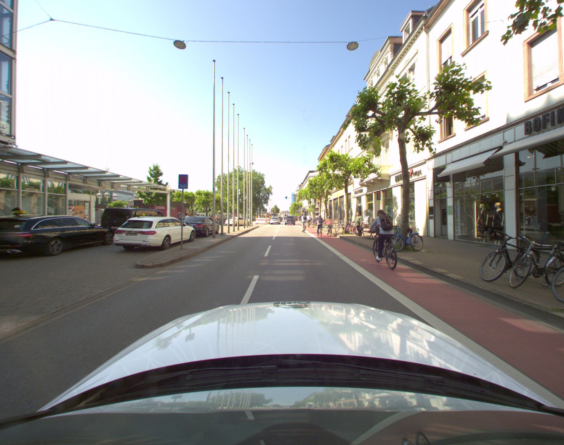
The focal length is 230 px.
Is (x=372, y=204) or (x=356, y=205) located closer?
(x=372, y=204)

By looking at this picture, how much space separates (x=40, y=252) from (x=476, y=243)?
1832 centimetres

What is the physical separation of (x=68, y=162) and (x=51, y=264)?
26.3 feet

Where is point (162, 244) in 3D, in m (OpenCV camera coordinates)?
(-5.28, 0.95, 10.37)

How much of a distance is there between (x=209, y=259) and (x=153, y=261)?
184 cm

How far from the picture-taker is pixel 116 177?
16.6 m

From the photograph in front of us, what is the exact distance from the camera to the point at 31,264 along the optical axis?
7332 mm

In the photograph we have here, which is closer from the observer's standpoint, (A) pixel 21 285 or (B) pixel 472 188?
(A) pixel 21 285

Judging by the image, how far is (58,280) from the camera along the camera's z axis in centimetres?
575

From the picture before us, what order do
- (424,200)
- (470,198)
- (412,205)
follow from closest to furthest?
(470,198) < (424,200) < (412,205)

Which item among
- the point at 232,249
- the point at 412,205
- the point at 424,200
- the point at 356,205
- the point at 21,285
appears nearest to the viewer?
the point at 21,285

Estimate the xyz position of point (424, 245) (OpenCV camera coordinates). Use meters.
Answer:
(6.95, 1.11, 11.08)

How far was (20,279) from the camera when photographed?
5.83 metres

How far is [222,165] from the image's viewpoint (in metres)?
17.1

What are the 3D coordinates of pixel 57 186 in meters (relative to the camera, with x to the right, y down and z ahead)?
(-14.30, -2.28, 15.05)

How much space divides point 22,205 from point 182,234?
896cm

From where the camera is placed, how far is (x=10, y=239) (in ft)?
25.8

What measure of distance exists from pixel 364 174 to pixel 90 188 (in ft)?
69.6

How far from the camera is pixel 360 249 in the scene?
10522 mm

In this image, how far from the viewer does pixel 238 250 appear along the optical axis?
35.4ft

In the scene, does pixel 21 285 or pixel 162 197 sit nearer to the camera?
pixel 21 285

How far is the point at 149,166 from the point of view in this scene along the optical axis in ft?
84.3

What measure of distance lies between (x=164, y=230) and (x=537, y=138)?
14992 millimetres
